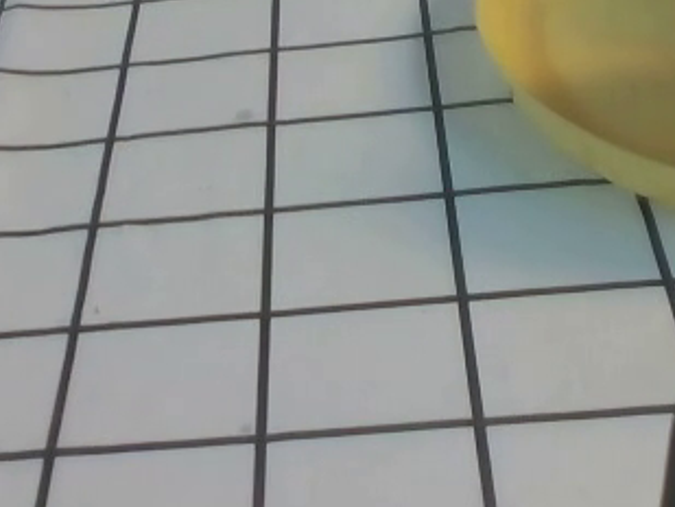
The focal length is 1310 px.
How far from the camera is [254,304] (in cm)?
32.4

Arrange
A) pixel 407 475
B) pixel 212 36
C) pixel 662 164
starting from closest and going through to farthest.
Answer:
pixel 407 475, pixel 662 164, pixel 212 36

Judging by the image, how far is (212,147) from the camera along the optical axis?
0.376 meters

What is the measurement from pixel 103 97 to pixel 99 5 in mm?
58

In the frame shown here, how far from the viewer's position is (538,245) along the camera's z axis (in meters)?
0.328

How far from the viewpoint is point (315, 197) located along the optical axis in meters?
0.353

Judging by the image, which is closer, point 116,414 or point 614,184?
point 116,414

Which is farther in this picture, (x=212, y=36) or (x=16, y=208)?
(x=212, y=36)

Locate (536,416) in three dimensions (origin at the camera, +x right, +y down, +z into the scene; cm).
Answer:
(4.2, 3.5, 28.7)

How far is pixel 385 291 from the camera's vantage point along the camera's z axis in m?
0.322

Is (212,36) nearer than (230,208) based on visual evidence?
No

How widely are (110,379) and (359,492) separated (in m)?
0.070

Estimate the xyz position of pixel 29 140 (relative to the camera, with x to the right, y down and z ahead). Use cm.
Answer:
(-9.2, -3.4, 39.1)

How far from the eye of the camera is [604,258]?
1.054ft

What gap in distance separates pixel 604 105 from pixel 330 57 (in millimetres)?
87

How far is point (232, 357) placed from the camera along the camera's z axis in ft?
1.022

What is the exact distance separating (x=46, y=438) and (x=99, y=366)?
23 mm

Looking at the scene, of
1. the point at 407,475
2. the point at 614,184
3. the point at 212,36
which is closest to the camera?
the point at 407,475

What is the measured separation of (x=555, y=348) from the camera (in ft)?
0.988

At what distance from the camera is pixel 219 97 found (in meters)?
0.395

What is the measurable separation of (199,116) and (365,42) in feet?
0.193

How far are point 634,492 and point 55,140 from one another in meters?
0.203

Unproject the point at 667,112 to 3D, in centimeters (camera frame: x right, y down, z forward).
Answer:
(8.8, -3.8, 36.0)
